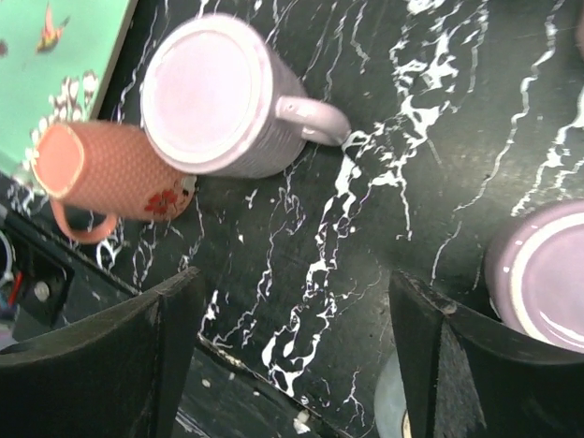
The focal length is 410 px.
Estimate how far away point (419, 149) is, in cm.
29.1
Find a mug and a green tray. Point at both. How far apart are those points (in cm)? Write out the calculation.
Mug: at (231, 116), depth ≈ 25.0 cm
Green tray: at (36, 86), depth ≈ 43.1 cm
Gap in the image plane ≈ 26.2 cm
Depth gap = 43.1 − 25.0 = 18.1 cm
Total distance = √(gap in the image plane² + depth gap²) = √(26.2² + 18.1²) = 31.8 cm
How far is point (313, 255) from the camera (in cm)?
32.1
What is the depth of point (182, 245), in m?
0.37
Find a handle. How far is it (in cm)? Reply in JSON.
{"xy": [302, 111], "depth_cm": 24.5}
